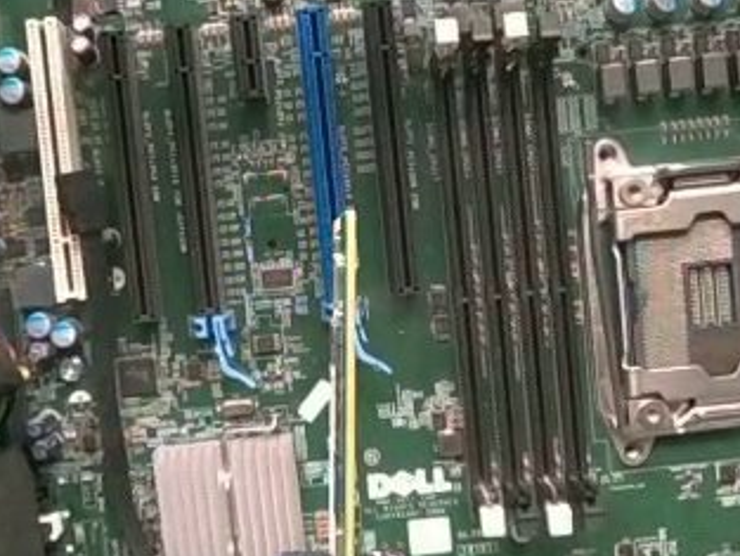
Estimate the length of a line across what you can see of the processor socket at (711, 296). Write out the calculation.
Actual size ≈ 8.3 cm
Edge pixels: (698, 163), (725, 429)
Size in pixels = √((725 − 698)² + (429 − 163)²) = 267 px
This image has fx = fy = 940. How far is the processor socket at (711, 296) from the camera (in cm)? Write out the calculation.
Depth = focal length × actual size ÷ size in pixels = 940 × 8.3 ÷ 267 = 29.2 cm
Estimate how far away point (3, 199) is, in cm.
29.3
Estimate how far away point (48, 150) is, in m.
0.278
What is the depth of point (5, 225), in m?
0.294
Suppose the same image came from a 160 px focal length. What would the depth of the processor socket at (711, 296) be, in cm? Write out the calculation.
Depth = focal length × actual size ÷ size in pixels = 160 × 8.3 ÷ 267 = 5.0 cm
